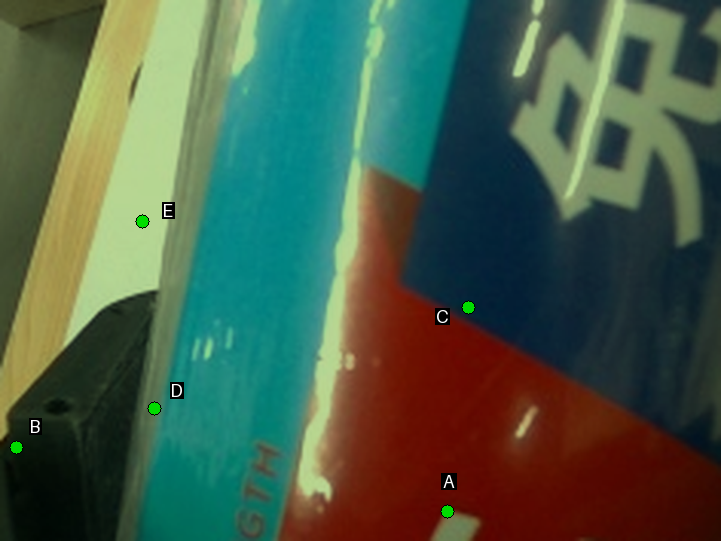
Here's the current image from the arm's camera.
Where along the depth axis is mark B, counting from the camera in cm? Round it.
About 7 cm
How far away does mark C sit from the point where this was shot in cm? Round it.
About 5 cm
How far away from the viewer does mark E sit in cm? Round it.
About 35 cm
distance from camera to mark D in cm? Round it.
About 7 cm
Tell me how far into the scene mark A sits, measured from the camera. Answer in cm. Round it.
About 5 cm
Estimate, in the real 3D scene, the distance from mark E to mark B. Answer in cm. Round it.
About 30 cm
